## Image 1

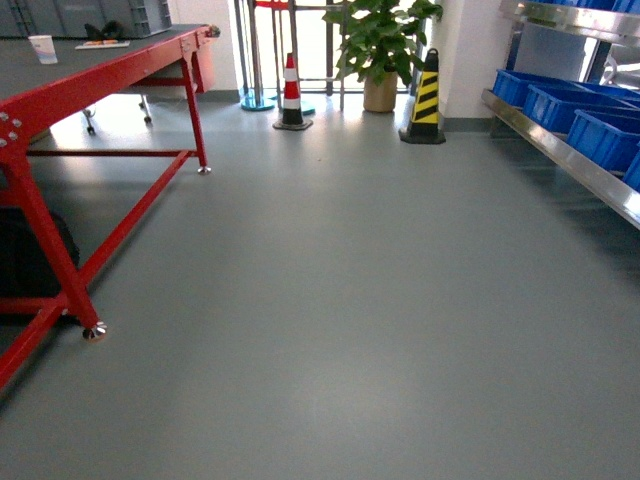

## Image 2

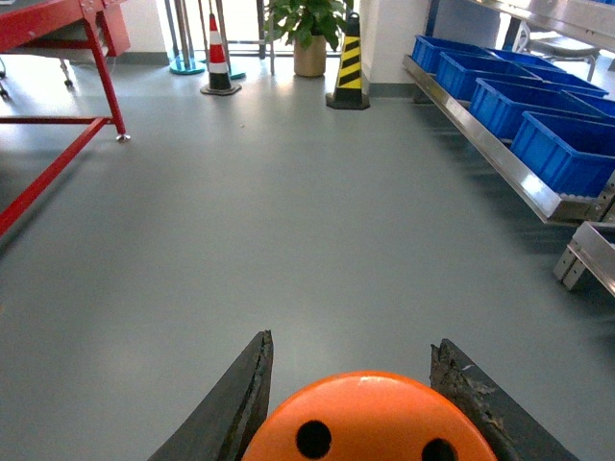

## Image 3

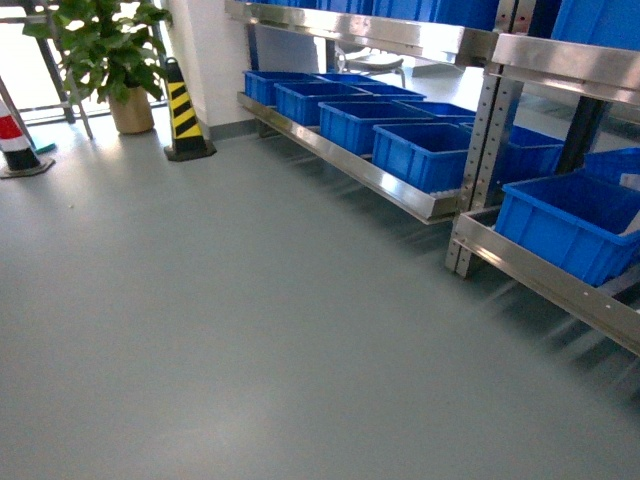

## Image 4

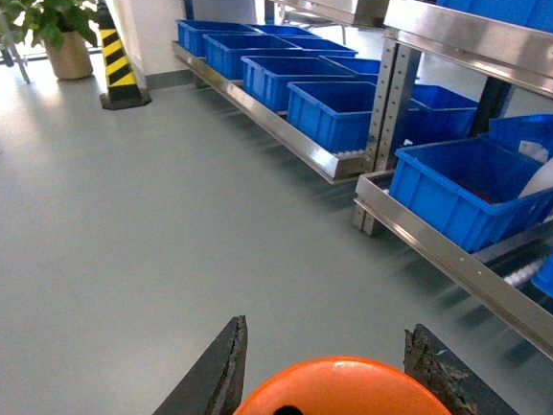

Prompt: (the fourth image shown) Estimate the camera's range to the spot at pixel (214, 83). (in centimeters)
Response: 232.4 centimeters.

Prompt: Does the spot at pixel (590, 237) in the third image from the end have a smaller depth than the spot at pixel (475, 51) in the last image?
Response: No.

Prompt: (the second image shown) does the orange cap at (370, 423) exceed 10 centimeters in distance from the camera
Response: No.

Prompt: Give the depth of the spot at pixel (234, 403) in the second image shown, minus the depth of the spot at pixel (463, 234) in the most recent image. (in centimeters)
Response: -99.5 centimeters.

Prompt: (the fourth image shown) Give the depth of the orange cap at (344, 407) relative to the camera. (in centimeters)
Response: 6.4 centimeters.

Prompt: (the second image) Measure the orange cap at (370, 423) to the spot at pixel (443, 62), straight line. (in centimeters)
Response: 261.7 centimeters.

